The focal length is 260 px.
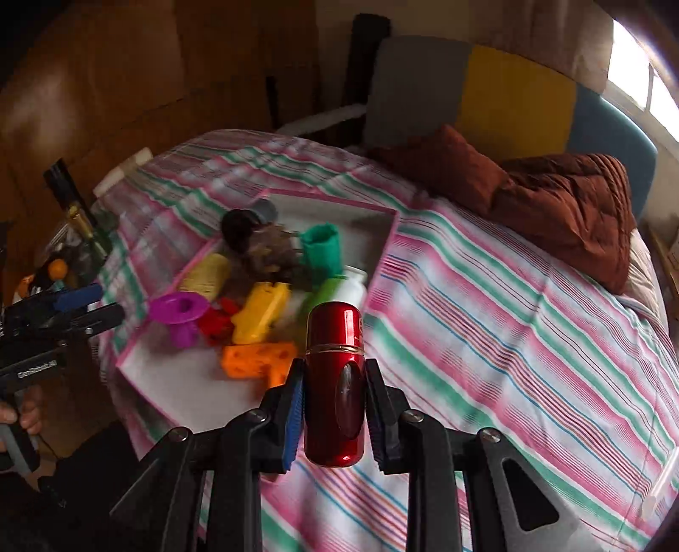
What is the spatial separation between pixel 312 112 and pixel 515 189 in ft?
4.382

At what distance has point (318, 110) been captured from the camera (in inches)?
48.57

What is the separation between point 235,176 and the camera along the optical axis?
0.447 meters

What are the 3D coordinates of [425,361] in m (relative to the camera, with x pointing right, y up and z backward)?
(0.082, -0.058, -0.217)

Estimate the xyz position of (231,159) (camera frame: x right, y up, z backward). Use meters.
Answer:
(-0.229, 0.307, -0.497)

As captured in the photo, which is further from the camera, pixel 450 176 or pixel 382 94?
pixel 382 94

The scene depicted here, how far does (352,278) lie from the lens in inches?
8.47

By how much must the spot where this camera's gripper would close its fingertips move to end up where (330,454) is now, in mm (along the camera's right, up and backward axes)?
(-2, -27, 38)

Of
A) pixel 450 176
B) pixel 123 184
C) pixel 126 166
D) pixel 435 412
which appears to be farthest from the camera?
pixel 126 166

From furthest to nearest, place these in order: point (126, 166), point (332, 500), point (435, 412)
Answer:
point (126, 166), point (435, 412), point (332, 500)

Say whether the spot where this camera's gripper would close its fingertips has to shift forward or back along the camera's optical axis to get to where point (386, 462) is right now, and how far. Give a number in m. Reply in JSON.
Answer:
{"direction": "back", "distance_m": 0.064}

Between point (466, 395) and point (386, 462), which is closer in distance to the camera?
point (386, 462)

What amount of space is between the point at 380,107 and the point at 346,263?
0.906m

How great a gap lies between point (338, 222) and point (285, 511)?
1.039ft

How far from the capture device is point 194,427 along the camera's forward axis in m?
0.179

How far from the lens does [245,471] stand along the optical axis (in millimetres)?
54

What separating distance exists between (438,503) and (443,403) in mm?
170

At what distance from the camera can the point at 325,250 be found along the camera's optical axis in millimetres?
226

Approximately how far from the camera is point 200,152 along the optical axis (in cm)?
59.6

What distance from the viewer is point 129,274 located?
30.1cm

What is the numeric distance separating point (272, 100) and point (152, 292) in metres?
1.203

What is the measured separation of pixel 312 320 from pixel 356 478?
13.3 centimetres

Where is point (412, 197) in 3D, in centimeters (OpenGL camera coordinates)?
(12.4, 15.6, -37.8)

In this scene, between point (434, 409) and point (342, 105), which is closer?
point (434, 409)

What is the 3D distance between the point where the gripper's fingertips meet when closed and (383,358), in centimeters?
9.8

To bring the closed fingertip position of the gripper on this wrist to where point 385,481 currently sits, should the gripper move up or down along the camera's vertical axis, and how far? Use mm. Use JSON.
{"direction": "down", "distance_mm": 101}

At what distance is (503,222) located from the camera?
12.59 inches
